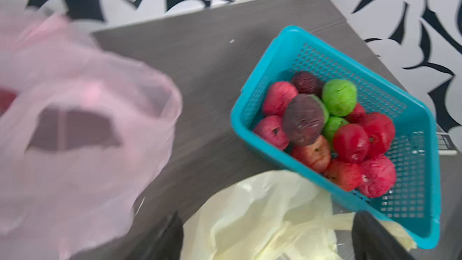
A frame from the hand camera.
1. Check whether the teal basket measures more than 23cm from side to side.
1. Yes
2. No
1
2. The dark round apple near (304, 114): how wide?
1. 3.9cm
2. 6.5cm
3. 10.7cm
2
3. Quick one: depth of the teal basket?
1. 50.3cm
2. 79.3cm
1
